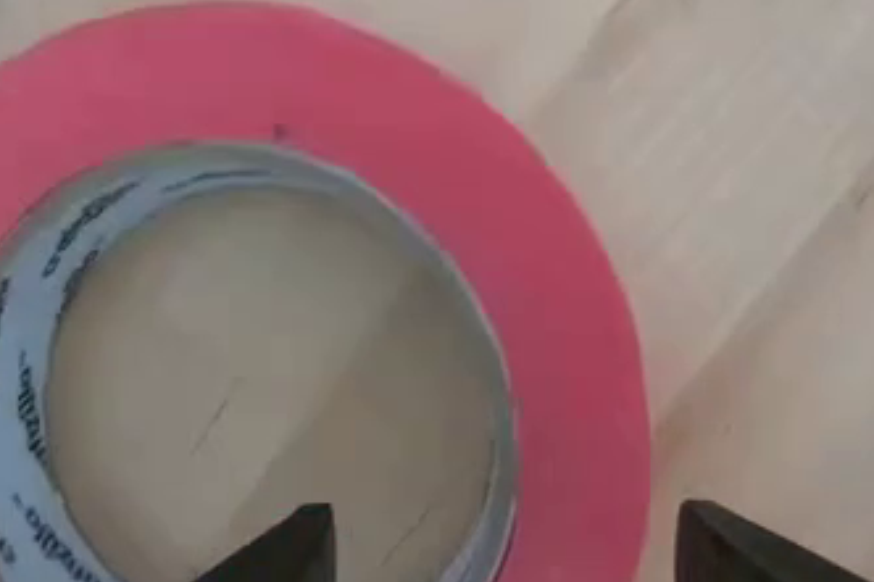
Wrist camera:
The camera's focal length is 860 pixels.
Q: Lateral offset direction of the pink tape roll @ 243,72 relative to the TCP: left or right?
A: left
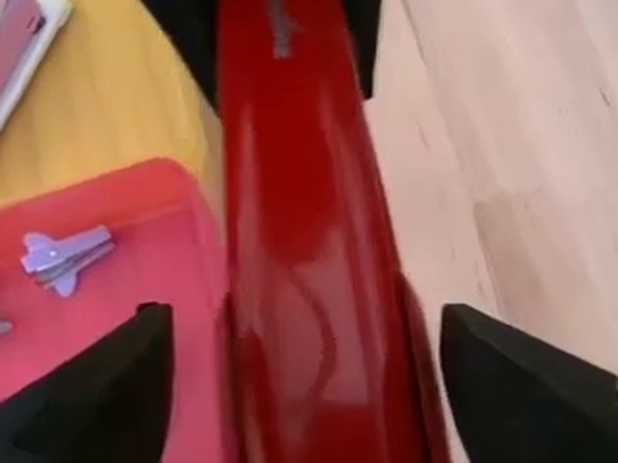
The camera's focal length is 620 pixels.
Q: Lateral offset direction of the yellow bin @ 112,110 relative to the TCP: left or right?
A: left
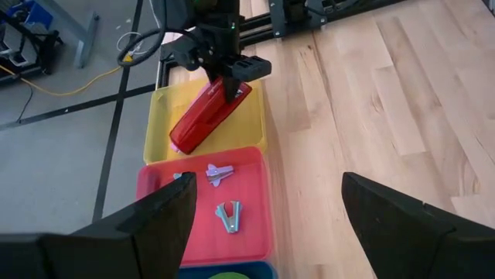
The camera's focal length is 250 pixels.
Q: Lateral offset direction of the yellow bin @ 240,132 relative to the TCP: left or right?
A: left
